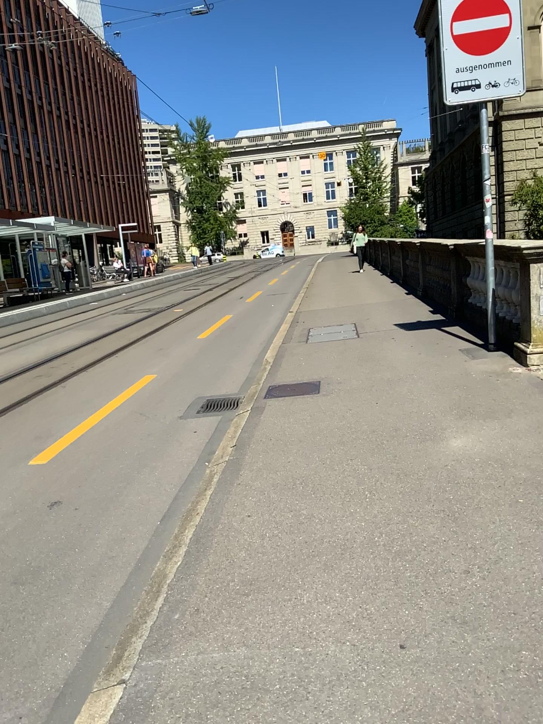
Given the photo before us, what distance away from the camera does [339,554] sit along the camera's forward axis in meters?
2.63

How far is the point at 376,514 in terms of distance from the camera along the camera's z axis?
2.94 m

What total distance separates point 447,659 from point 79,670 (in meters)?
1.30

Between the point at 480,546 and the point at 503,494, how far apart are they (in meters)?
0.53

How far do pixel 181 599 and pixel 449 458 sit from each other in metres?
1.80

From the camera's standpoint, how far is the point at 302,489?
11.1 ft

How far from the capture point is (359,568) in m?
2.50

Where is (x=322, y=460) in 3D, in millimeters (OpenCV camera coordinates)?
(311, 631, 3764)

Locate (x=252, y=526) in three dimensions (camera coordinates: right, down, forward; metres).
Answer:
(-0.10, 0.83, 3.03)

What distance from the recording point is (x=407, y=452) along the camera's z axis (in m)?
3.69

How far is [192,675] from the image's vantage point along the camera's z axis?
2008 millimetres

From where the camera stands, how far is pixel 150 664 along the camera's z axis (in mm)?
2104

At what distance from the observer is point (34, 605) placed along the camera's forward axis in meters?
2.70

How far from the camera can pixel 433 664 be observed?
6.28ft

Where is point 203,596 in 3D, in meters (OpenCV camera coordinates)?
(-0.28, 0.97, 2.47)
